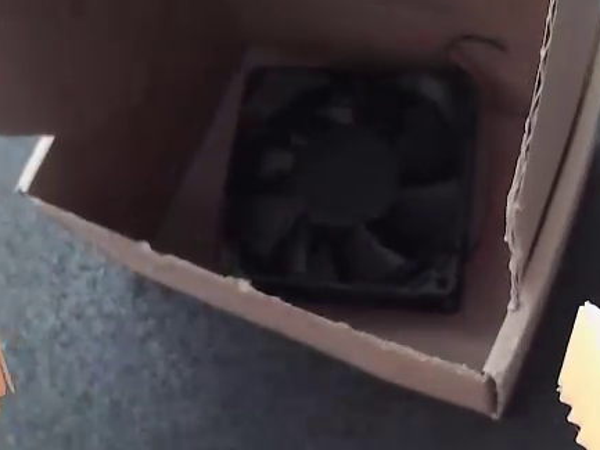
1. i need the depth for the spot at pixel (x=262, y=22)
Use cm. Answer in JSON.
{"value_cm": 32.8}
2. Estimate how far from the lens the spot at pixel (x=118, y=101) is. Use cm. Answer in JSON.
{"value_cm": 28.7}
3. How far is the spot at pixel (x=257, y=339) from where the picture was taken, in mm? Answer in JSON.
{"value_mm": 307}
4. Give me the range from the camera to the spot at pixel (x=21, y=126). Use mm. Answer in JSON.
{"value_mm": 249}
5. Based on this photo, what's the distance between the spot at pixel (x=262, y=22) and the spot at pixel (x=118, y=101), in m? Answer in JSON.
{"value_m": 0.080}
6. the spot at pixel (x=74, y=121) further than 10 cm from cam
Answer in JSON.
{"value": true}
